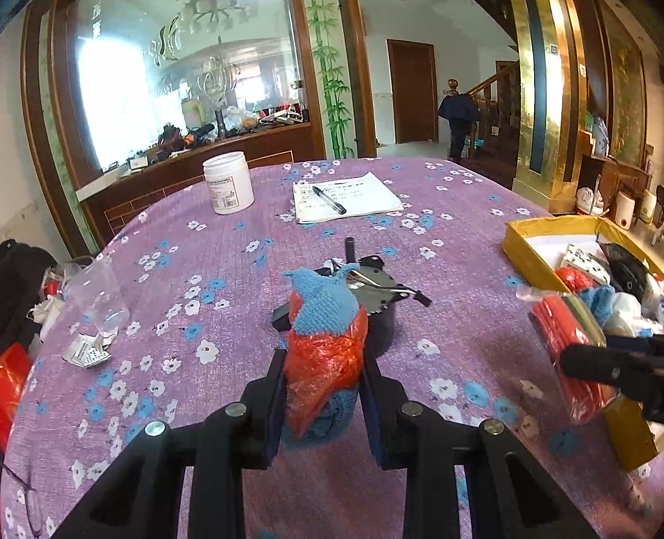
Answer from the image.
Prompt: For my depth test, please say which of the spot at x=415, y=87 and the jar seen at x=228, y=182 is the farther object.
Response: The spot at x=415, y=87.

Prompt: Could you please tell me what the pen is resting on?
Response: The pen is resting on the white notepad.

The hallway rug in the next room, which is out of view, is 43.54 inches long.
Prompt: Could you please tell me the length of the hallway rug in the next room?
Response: 43.54 inches

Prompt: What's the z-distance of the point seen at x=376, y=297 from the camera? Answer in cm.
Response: ~18.6 centimeters.

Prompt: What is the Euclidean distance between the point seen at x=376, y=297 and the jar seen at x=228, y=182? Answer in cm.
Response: ~39.2 centimeters.

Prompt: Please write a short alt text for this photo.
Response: A black gripper holds a blue knitted item wrapped in red plastic above a table with a purple floral cover.

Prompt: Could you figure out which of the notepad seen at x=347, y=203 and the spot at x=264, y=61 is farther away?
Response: The spot at x=264, y=61.

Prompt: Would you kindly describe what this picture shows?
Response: In a room with a large mirror and a staircase, a black gripper holds a bundle of blue fabric and red plastic over a floral-covered table with a white container, a notepad and pen, and a yellow box of assorted items.

